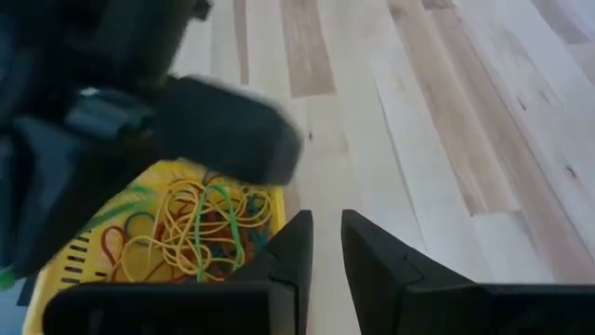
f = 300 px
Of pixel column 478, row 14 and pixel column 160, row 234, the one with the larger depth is pixel column 478, row 14.
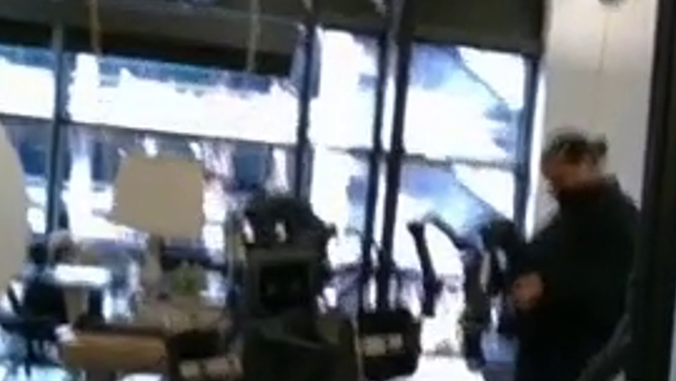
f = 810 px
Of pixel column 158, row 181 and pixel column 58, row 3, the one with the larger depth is pixel column 58, row 3.
